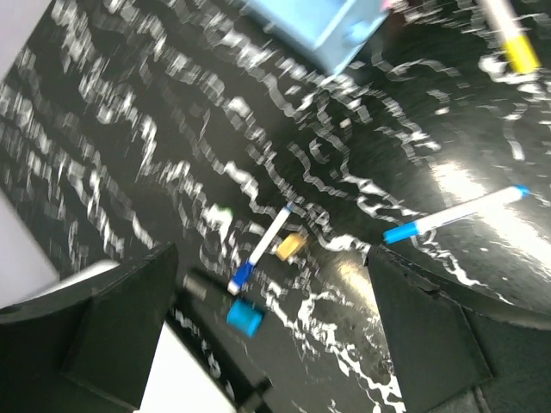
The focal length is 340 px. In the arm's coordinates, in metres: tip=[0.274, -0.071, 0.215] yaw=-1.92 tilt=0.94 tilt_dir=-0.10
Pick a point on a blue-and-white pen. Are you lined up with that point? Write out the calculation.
Blue-and-white pen: pixel (515, 193)
Spot straight below the gripper: (339, 235)
Error right in the image ~ 0.154 m
Error up in the image ~ 0.041 m
Image right, in the arm's axes = (cos(yaw), sin(yaw)) = (cos(-1.92), sin(-1.92)) = (-0.342, -0.940)
Image up, in the arm's axes = (-sin(yaw), cos(yaw)) = (0.940, -0.342)
Move = error right * image right + error up * image up = 0.154 * (-0.342, -0.940) + 0.041 * (0.940, -0.342) = (-0.014, -0.159) m
New position = tip + move = (0.274, -0.071) + (-0.014, -0.159) = (0.260, -0.230) m
Length of the move = sqrt((-0.014)**2 + (-0.159)**2) = 0.160 m
Lined up (within 0.02 m)? 0.160 >= 0.02, so no
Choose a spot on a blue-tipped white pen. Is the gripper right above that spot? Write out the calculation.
Blue-tipped white pen: pixel (244, 271)
Spot straight below the gripper: (339, 235)
Error right in the image ~ -0.101 m
Error up in the image ~ -0.040 m
Image right, in the arm's axes = (cos(yaw), sin(yaw)) = (cos(-1.92), sin(-1.92)) = (-0.342, -0.940)
Image up, in the arm's axes = (-sin(yaw), cos(yaw)) = (0.940, -0.342)
Move = error right * image right + error up * image up = -0.101 * (-0.342, -0.940) + (-0.040) * (0.940, -0.342) = (-0.003, 0.109) m
New position = tip + move = (0.274, -0.071) + (-0.003, 0.109) = (0.271, 0.038) m
Length of the move = sqrt((-0.003)**2 + 0.109**2) = 0.109 m
Lined up (within 0.02 m)? 0.109 >= 0.02, so no
